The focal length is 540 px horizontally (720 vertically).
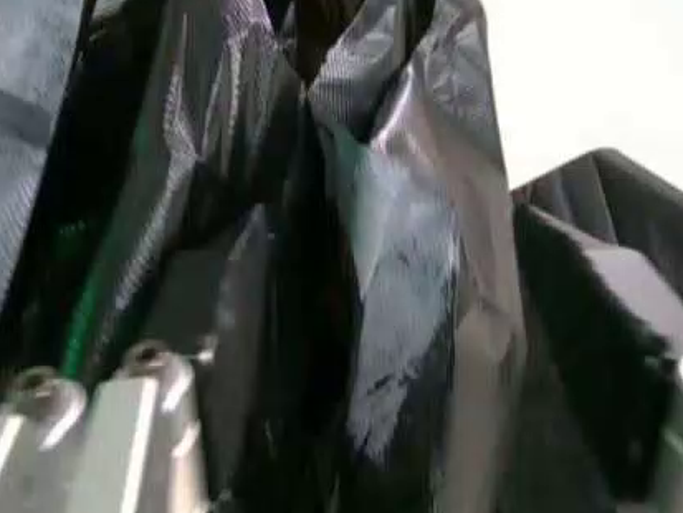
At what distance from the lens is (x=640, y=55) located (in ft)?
1.531

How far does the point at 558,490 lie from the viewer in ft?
1.115

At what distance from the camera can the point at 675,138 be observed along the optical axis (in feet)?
1.404

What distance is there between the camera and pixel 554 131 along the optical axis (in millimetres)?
476

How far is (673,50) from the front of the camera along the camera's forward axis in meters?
0.455

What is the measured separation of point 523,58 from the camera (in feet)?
1.704

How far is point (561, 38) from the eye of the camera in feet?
1.666
